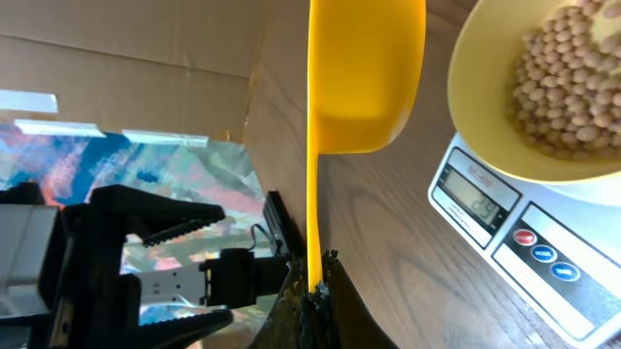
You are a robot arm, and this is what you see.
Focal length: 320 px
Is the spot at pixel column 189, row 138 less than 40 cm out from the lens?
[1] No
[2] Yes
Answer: 1
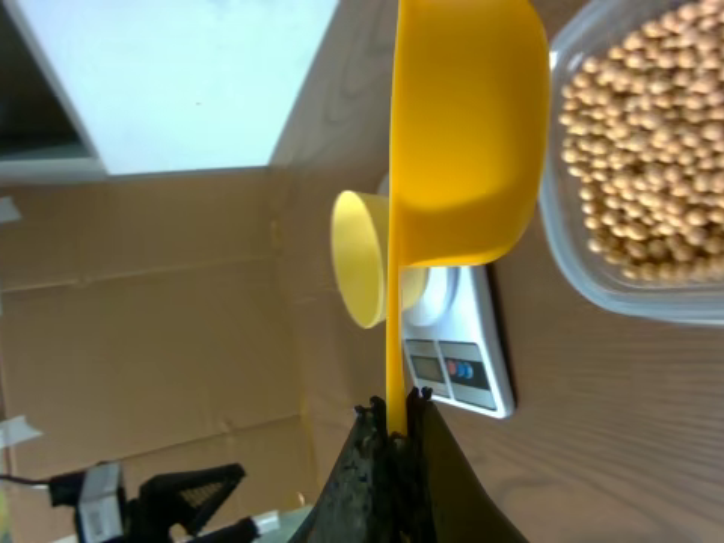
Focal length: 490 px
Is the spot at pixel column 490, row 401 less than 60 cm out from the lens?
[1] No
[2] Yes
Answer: 2
